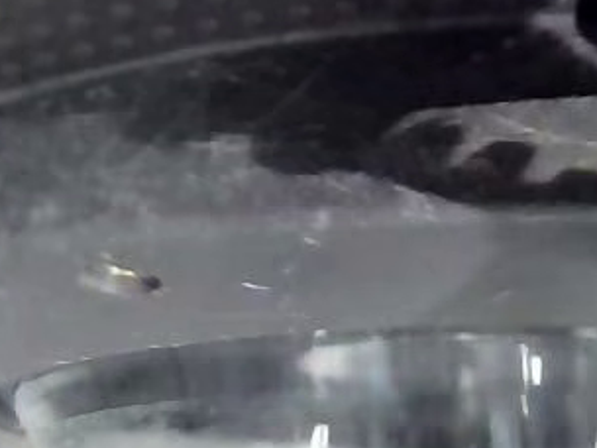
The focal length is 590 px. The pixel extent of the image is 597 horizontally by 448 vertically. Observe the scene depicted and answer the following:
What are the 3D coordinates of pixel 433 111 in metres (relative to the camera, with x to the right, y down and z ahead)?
(0.024, -0.020, 0.101)

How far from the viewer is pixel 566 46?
87mm

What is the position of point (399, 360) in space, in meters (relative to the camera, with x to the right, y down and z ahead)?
(0.043, 0.056, 0.250)

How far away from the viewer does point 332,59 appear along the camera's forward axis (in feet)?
0.318

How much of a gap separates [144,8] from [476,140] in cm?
6.1

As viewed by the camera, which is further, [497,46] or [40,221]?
[40,221]

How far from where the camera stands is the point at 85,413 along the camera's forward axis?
252mm

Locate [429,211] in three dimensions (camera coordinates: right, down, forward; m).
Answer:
(0.029, -0.003, 0.128)

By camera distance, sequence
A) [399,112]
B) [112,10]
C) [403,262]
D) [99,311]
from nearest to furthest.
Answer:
[112,10] < [399,112] < [403,262] < [99,311]

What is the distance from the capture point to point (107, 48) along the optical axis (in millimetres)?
103

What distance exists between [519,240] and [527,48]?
0.055 m

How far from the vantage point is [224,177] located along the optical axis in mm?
130

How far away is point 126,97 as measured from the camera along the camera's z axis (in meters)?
0.116

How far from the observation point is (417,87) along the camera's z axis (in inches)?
3.86

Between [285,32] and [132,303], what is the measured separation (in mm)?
106

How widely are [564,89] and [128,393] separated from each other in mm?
226

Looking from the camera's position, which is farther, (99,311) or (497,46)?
(99,311)

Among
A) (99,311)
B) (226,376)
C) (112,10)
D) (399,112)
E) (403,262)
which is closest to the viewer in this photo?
(112,10)

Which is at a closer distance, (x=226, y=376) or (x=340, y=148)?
(x=340, y=148)

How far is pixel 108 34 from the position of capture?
0.099m

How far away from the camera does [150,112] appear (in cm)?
11.8

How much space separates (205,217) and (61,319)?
71mm

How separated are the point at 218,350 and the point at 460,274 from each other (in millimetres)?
135
